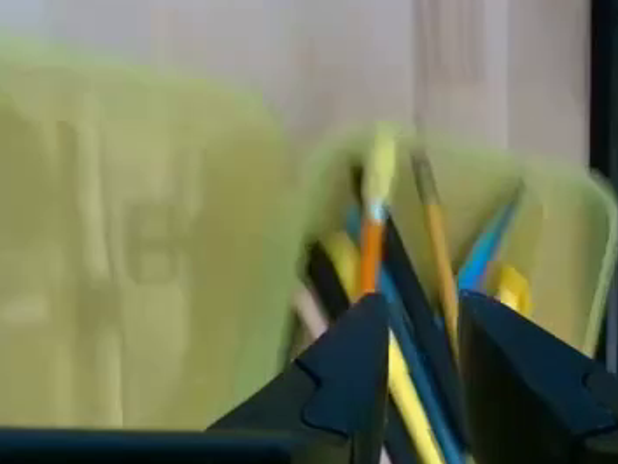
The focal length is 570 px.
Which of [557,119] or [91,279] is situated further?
[557,119]

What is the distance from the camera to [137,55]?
0.708 feet

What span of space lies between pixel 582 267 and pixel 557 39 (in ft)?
0.370

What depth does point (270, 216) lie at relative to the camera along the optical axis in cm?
23.7

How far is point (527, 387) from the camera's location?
0.066m

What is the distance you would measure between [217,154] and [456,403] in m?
0.149

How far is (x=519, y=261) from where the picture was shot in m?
0.265

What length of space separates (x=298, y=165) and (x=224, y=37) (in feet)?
0.190

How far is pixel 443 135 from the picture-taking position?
0.252 m

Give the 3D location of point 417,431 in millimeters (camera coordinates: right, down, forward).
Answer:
(47, 85, 240)

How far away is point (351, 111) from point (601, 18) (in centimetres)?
13.9

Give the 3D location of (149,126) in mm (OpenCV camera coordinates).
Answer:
(-60, -40, 220)

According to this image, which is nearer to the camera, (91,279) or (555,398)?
(555,398)

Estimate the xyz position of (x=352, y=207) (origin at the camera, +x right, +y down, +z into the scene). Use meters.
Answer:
(0.019, -0.011, 0.245)

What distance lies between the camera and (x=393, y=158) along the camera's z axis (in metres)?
0.243

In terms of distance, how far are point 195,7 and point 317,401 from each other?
0.629ft

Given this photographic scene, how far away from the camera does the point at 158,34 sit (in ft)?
0.711

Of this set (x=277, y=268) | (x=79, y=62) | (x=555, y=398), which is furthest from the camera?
(x=277, y=268)

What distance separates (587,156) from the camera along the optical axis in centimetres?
27.2

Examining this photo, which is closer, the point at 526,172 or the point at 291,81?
the point at 291,81

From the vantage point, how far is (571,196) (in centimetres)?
27.2

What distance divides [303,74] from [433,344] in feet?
0.416

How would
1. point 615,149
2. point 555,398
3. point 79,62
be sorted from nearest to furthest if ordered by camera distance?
point 555,398 < point 79,62 < point 615,149
